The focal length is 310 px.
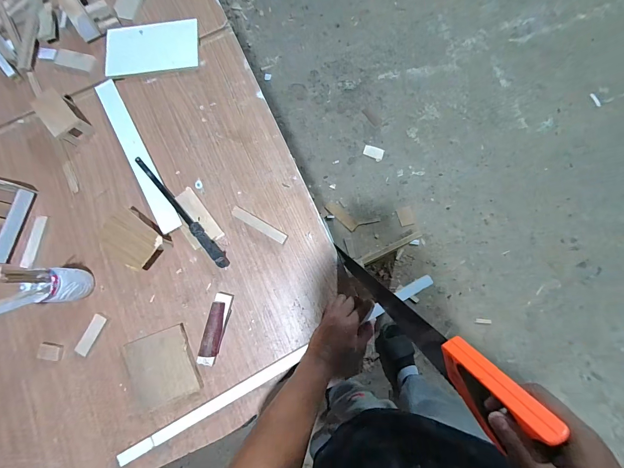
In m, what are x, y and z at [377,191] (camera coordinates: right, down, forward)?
(0.290, -0.189, 1.391)

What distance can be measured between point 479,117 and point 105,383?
163.0 centimetres

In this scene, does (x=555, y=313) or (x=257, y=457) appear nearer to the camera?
(x=257, y=457)

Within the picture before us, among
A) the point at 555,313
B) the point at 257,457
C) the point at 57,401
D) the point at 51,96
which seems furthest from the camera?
the point at 555,313

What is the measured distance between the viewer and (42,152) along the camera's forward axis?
679 mm

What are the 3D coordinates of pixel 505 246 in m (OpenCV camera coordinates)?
(0.823, 0.053, 1.332)

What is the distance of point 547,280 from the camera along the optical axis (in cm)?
128.6

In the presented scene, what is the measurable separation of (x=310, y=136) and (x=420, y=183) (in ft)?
1.778

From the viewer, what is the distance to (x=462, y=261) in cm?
133.0

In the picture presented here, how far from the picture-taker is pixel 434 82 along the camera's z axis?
1458 millimetres

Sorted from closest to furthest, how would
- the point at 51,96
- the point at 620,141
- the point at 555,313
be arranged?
the point at 51,96
the point at 555,313
the point at 620,141

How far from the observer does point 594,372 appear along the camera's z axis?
121.0 centimetres

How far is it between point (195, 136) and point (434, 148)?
110.3cm

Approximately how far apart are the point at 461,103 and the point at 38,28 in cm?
149.8

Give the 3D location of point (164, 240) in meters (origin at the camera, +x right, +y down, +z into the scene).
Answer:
(-0.294, 0.013, 0.623)

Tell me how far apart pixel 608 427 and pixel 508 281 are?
61.5 centimetres

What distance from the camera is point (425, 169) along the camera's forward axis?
1395 millimetres

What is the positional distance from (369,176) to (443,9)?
3.002 ft

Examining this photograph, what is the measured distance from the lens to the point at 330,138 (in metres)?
1.443

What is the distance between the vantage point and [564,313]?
1.253 m

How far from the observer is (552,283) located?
1282mm

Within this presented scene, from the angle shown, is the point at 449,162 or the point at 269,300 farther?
the point at 449,162

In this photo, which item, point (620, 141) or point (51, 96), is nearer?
point (51, 96)
